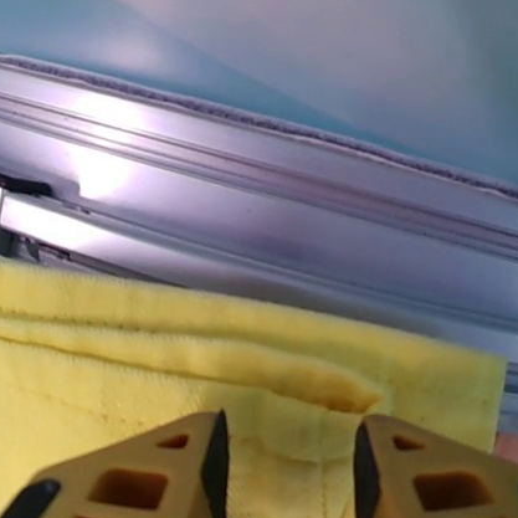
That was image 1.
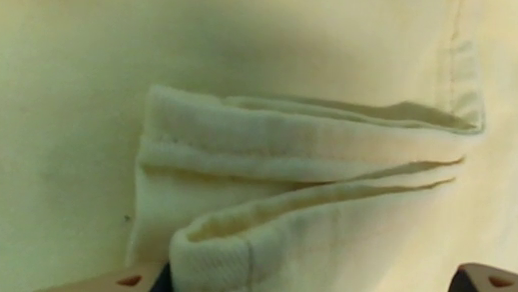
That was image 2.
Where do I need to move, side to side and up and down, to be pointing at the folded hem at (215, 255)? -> 27mm to the left, then 7mm up
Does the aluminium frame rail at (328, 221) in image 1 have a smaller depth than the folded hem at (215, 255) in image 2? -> No
